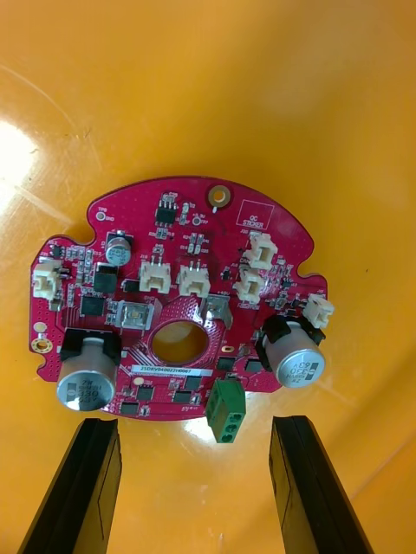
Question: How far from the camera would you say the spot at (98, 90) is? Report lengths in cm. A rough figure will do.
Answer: 9

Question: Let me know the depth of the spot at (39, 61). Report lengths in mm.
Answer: 86

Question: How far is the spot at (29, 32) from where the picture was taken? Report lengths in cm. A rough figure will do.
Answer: 8

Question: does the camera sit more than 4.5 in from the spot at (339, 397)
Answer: Yes.

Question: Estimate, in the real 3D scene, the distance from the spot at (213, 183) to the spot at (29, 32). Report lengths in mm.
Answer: 59

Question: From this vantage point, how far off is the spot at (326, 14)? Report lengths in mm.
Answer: 95

